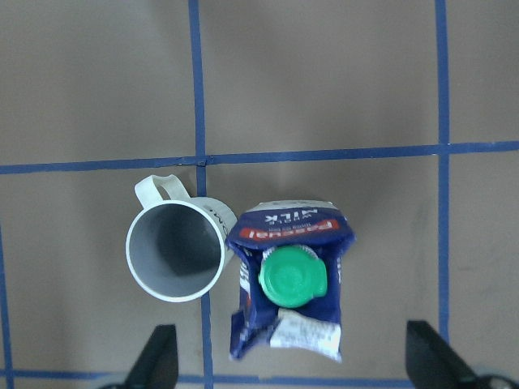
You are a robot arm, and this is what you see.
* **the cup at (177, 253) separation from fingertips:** 0.244 m
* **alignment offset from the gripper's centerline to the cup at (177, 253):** left 0.098 m; down 0.027 m
